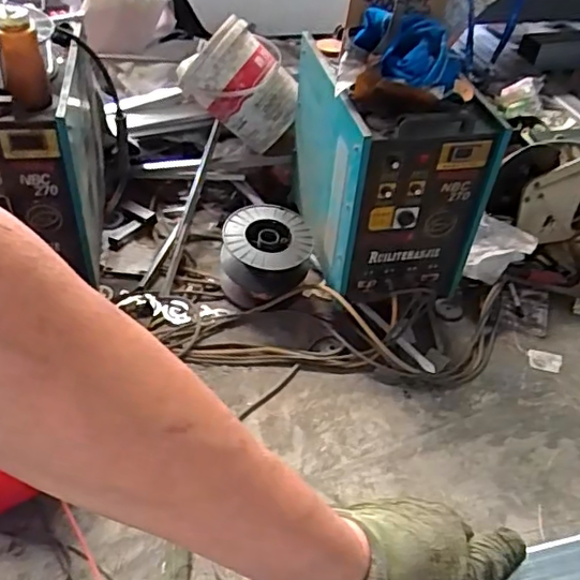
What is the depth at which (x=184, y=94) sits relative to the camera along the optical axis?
6.668 feet

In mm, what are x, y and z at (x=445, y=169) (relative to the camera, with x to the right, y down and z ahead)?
(365, -281, 1449)

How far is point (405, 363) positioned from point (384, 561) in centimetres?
130.3

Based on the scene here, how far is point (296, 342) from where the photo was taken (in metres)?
1.664

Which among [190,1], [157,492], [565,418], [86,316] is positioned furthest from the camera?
[190,1]

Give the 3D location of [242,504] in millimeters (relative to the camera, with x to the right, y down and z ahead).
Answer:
(-23, 106, 294)

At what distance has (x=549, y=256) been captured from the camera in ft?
6.367

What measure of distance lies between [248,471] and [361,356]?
1.362 m

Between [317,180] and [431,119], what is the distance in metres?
0.549

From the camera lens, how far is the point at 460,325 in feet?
5.772

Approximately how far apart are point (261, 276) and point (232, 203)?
53.4 cm

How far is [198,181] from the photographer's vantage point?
2168mm

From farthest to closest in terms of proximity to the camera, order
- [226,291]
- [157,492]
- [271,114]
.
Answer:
[271,114] > [226,291] > [157,492]

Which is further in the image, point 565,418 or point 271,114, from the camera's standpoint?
point 271,114

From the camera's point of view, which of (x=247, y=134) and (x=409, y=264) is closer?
(x=409, y=264)

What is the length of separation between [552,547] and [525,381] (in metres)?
1.319

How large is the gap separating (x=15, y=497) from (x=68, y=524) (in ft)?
0.406

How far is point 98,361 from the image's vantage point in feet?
0.773

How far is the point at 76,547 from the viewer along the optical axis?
123.2cm

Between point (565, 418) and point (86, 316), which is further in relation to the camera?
point (565, 418)

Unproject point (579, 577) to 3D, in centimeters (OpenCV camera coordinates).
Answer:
(19.3, 19.2, 40.2)

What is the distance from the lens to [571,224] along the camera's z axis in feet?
6.340

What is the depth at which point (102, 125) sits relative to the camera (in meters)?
1.966
